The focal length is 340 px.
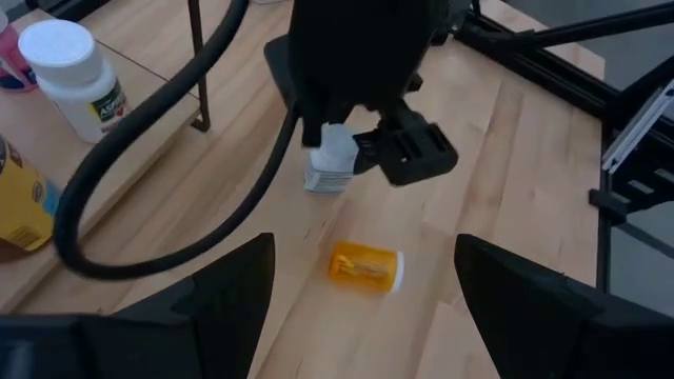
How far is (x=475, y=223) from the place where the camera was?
42.9 cm

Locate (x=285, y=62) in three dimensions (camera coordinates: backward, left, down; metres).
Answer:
(-0.214, 0.034, -0.082)

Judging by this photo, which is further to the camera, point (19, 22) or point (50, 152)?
point (19, 22)

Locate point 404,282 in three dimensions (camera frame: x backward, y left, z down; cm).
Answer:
(-37.1, -7.1, 9.8)

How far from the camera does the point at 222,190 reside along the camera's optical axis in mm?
364

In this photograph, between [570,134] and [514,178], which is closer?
[514,178]

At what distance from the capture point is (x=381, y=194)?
412 millimetres

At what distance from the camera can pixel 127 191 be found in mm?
337

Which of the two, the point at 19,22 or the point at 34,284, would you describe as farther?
the point at 19,22

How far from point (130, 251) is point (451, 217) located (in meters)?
0.352

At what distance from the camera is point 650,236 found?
1.693m

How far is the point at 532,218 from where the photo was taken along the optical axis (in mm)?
456

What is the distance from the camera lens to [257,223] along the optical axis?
1.174 feet

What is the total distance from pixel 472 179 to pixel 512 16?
1.364 feet

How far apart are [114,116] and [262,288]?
0.909 feet

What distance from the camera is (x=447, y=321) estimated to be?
364mm

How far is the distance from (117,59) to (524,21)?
702 millimetres
